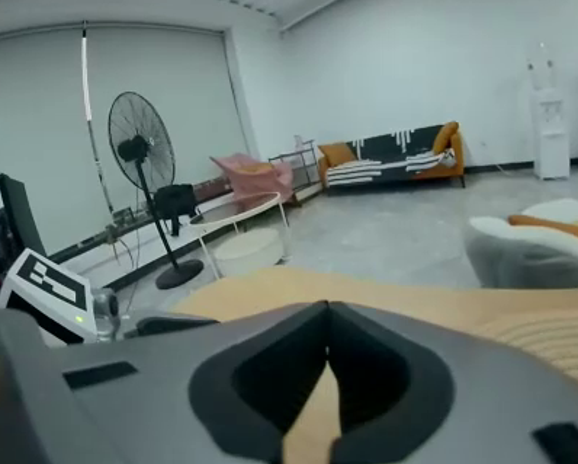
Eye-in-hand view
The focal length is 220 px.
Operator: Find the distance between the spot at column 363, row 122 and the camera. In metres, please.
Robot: 2.677 m
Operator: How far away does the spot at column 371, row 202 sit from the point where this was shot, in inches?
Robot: 85.9 in
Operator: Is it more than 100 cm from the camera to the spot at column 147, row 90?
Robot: Yes
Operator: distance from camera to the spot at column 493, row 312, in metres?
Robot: 0.219 m
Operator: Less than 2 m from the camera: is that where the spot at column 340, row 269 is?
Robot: Yes
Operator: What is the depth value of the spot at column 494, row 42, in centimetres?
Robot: 116.6 cm
